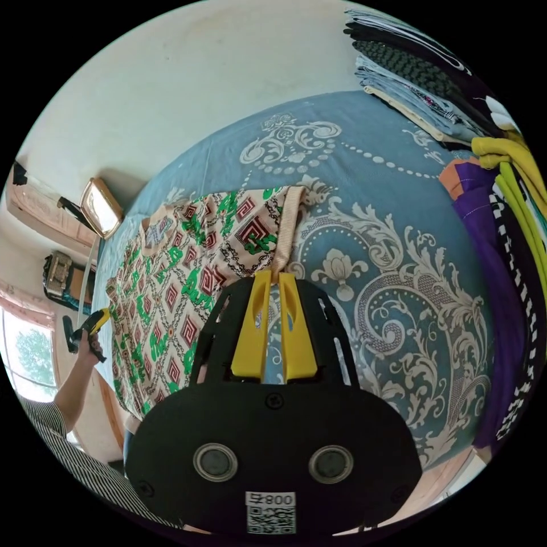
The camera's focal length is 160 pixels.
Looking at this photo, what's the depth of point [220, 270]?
20.9cm

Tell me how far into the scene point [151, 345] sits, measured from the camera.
25.8cm

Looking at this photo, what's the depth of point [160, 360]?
23.5cm

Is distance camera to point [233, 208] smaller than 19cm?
nope

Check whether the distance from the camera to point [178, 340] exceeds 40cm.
nope

